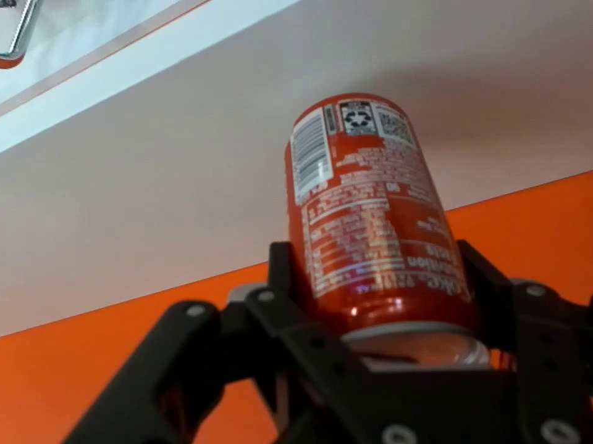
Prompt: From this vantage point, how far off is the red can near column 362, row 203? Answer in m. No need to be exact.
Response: Around 0.14 m.

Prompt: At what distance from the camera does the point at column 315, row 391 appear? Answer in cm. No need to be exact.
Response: Around 8 cm.

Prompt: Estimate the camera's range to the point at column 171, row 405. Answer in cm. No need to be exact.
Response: Around 9 cm.

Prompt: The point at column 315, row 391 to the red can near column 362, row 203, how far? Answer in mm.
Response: Around 69 mm.

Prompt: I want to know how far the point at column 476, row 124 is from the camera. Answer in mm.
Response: Around 235 mm.

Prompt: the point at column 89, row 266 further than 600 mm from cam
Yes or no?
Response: No.

